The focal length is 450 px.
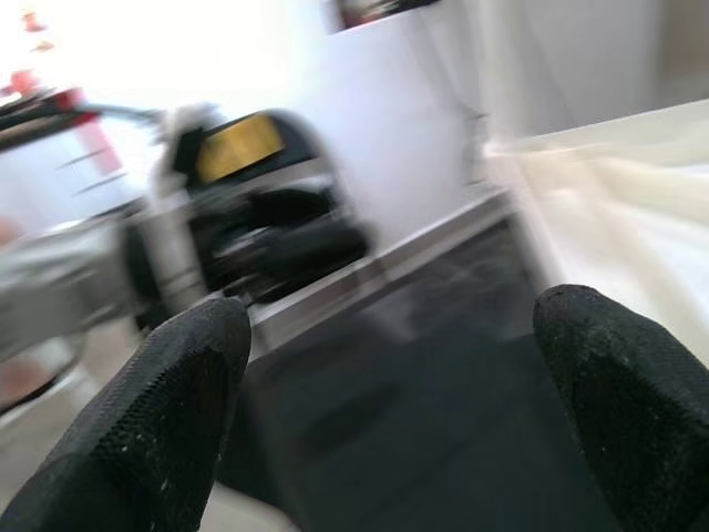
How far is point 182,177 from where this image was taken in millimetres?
212

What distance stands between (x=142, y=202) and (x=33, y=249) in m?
0.054

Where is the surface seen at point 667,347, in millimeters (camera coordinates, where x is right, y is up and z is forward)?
(47, -13, 68)

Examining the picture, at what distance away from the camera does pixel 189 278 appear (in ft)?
0.743

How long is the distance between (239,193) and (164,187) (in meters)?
0.036

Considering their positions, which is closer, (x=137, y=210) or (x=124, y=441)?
(x=124, y=441)

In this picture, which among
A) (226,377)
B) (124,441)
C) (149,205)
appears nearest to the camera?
(124,441)

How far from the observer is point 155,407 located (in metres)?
0.063

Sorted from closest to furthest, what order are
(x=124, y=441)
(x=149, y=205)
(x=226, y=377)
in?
(x=124, y=441)
(x=226, y=377)
(x=149, y=205)

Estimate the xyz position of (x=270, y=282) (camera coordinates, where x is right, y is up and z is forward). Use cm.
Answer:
(-4.4, -1.2, 23.1)

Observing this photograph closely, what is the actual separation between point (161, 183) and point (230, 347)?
0.150 meters

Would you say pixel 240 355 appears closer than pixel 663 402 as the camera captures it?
No

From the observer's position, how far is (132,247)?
0.717ft

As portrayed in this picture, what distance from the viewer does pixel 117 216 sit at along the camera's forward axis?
0.223m

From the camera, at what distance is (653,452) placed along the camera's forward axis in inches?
2.52

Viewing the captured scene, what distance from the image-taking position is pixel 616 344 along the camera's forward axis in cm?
7.1

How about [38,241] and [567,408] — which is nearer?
[567,408]

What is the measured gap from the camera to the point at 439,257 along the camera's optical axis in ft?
1.236

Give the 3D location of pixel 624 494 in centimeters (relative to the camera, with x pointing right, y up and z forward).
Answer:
(4.3, -3.7, 7.1)

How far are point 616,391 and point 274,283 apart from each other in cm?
18.2

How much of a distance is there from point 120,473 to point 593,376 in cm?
7.3

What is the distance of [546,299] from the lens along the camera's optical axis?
9.7cm

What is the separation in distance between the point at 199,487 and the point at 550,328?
0.072m
